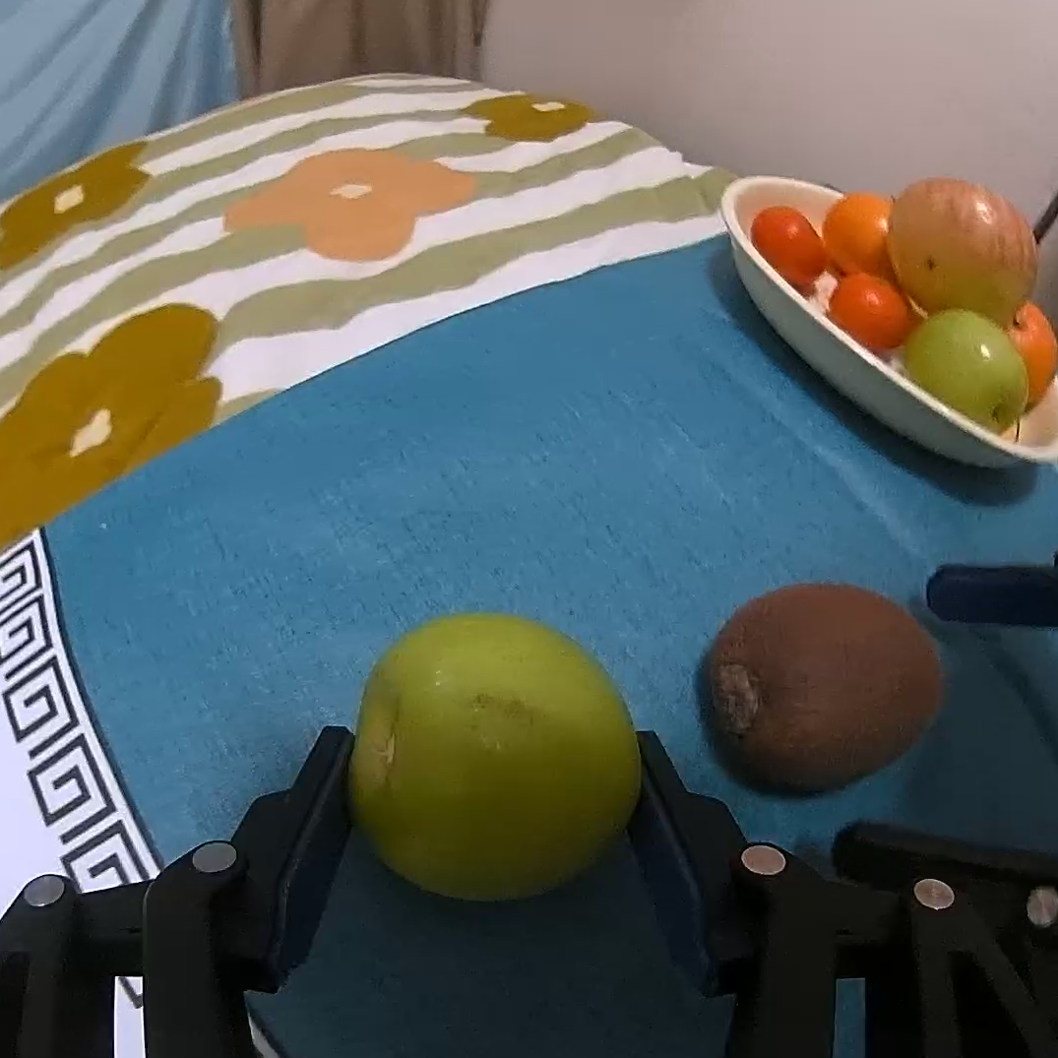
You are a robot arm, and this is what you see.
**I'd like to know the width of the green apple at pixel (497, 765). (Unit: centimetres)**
approximately 4.8 cm

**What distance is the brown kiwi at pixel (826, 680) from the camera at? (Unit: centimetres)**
approximately 10.9 cm

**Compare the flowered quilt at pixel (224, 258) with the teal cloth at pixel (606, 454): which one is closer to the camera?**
the teal cloth

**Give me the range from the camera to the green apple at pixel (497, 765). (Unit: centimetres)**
approximately 8.5 cm

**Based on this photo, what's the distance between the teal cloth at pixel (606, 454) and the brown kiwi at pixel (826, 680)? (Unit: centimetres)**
approximately 9.6 cm

